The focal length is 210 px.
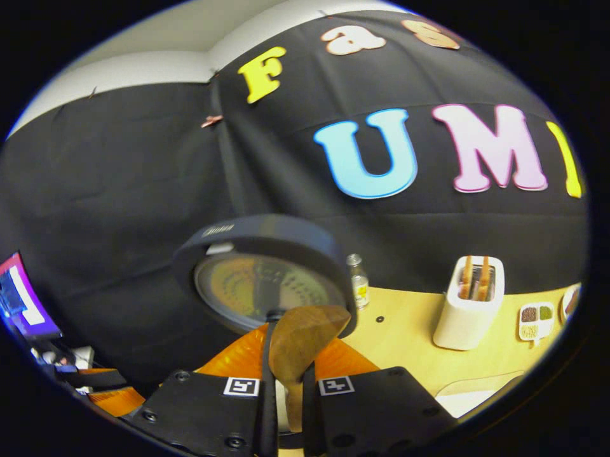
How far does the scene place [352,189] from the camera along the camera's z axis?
2.002ft

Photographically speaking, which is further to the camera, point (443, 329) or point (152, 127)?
point (152, 127)

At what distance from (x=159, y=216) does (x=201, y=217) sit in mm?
204

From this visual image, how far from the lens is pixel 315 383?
0.062m

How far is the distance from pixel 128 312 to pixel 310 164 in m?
1.021

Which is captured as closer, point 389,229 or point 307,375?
point 307,375

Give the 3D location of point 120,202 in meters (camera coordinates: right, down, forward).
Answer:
(-0.712, -0.123, 0.538)

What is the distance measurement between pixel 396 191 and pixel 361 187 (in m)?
0.109

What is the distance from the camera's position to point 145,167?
615 millimetres

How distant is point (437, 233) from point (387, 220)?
17.4 centimetres

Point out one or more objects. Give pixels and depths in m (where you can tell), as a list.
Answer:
- glowing screen (21,299)
- light wooden table (412,336): 0.391 m

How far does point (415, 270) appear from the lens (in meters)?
0.603

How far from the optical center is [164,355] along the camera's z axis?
2.099 feet

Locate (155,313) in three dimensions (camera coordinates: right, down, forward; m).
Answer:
(-0.662, 0.435, 0.653)

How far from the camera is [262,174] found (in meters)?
0.724

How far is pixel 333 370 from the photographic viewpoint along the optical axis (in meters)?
0.072

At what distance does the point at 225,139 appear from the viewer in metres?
0.712

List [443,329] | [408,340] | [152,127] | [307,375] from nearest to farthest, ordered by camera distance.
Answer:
[307,375] → [443,329] → [408,340] → [152,127]
